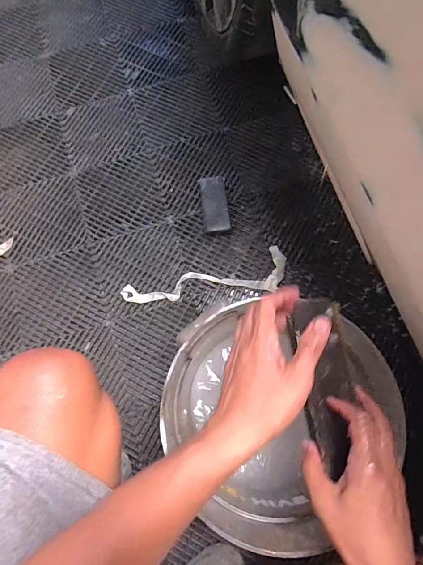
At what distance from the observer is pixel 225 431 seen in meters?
0.305

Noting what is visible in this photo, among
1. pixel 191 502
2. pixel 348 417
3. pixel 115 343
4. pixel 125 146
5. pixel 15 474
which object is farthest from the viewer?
pixel 125 146

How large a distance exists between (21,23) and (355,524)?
136.8 centimetres

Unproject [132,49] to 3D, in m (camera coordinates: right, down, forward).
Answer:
(-0.226, -0.662, 0.982)

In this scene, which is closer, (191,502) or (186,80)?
(191,502)

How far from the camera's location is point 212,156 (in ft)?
2.885

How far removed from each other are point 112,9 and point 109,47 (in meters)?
0.137

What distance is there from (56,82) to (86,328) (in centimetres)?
69.0

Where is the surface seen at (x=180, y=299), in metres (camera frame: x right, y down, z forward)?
(-0.072, 0.039, 0.794)

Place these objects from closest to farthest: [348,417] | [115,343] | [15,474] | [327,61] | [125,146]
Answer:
1. [15,474]
2. [348,417]
3. [327,61]
4. [115,343]
5. [125,146]

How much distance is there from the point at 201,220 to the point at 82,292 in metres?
0.329

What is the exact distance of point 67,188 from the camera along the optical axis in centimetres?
87.0

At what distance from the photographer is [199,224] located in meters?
0.840

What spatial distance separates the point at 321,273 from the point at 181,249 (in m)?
0.336

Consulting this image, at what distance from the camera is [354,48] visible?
1.291 feet

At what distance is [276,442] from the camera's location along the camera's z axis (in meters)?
0.622

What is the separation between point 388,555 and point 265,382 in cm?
18.8

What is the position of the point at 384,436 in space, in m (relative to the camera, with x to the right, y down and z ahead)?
(0.186, 0.165, 0.370)

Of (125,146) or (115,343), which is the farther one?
(125,146)

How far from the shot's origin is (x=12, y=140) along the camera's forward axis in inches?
35.64

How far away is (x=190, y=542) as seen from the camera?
679mm

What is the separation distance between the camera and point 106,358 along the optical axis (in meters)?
0.770

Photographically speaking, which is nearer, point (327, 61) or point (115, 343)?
point (327, 61)
